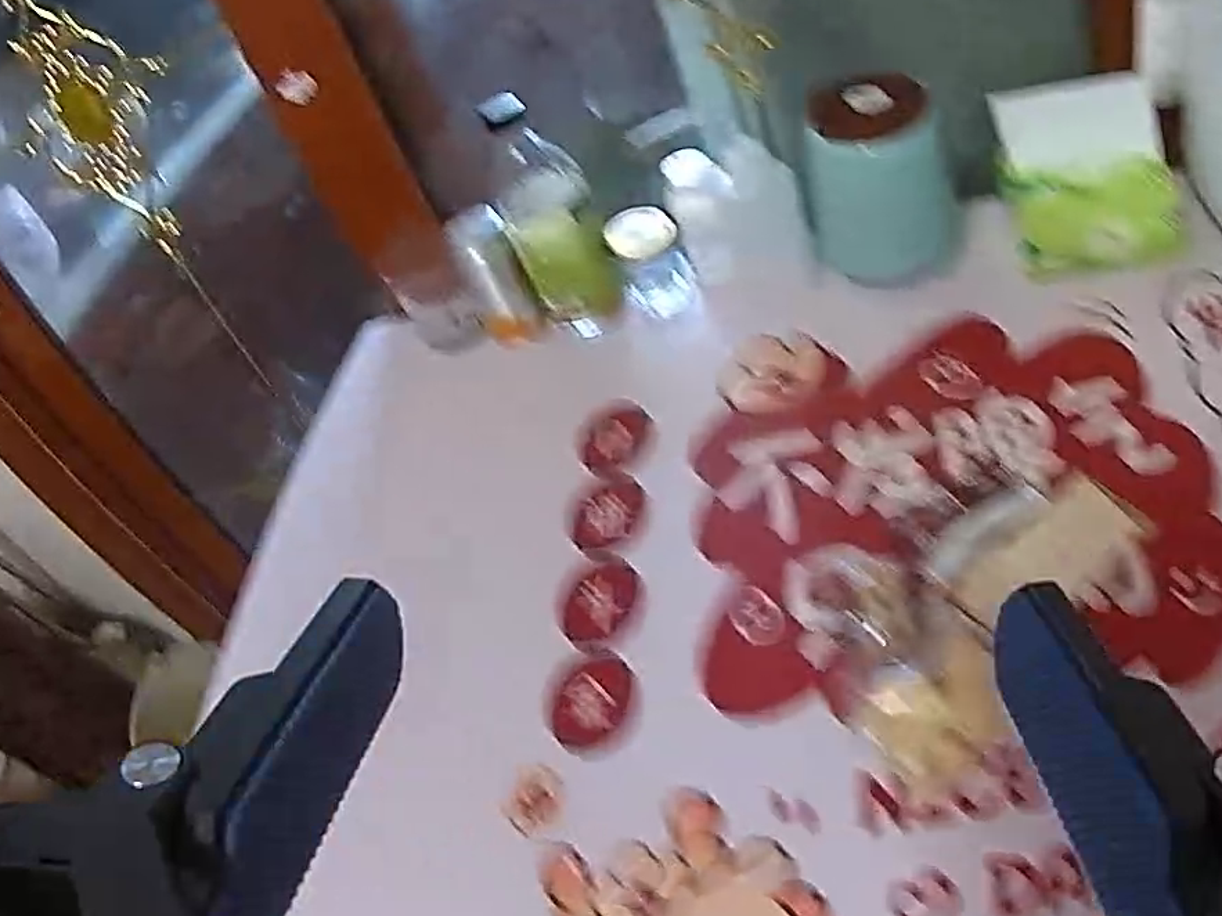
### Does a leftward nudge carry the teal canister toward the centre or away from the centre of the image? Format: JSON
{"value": "toward the centre"}

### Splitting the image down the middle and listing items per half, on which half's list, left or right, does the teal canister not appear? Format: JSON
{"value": "left"}

